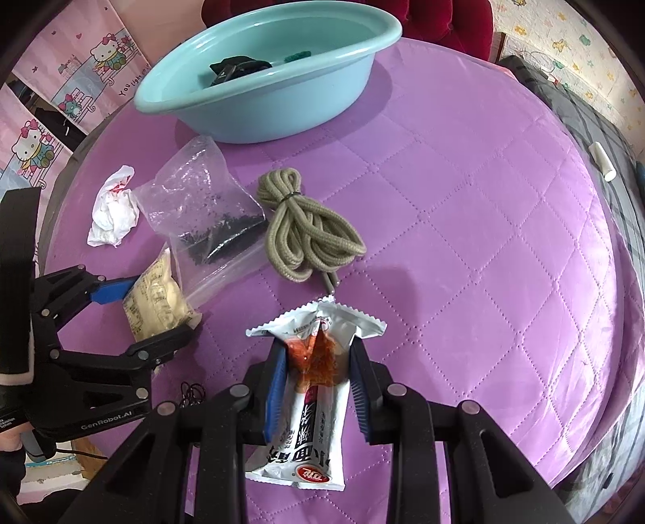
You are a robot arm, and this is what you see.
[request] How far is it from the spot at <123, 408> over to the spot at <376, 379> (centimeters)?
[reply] Roughly 12.9 cm in a straight line.
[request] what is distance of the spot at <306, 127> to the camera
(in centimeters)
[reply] It's about 19.5 cm away.
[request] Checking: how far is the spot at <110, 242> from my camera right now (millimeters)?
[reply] Approximately 192 mm.
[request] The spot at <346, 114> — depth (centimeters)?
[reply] The spot at <346, 114> sits about 20.8 cm away.
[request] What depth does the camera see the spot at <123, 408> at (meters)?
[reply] It's roughly 0.088 m from the lens.
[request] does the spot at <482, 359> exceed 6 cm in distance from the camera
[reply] Yes
